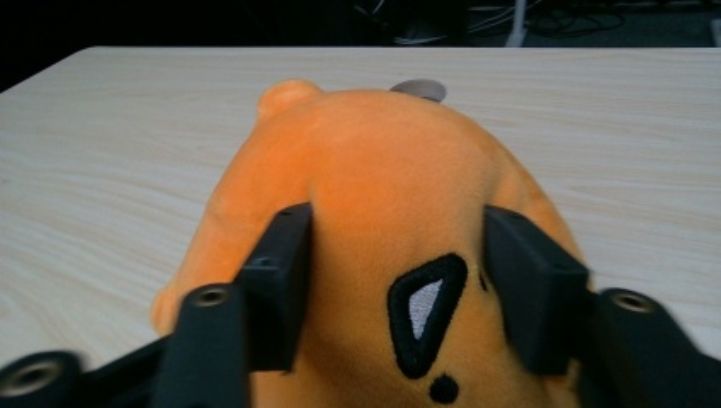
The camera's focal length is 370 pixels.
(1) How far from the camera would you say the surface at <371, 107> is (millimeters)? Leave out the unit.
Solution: 126
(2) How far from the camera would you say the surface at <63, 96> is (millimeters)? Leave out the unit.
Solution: 437
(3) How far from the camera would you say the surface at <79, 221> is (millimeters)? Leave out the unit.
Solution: 265
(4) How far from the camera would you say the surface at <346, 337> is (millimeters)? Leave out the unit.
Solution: 88
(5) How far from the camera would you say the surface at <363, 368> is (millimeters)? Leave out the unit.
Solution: 86
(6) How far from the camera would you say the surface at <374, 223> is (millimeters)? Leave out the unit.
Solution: 92
